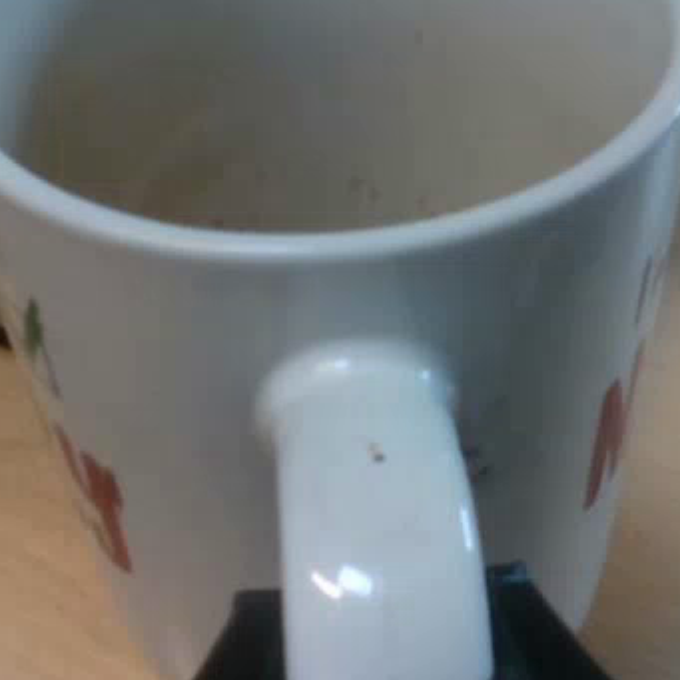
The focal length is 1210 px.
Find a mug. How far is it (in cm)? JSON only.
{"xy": [318, 166], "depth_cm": 18.8}
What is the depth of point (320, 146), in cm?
18.6
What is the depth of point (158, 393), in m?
0.122
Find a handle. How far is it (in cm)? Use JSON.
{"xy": [387, 655], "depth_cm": 8.9}
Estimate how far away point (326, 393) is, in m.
0.109
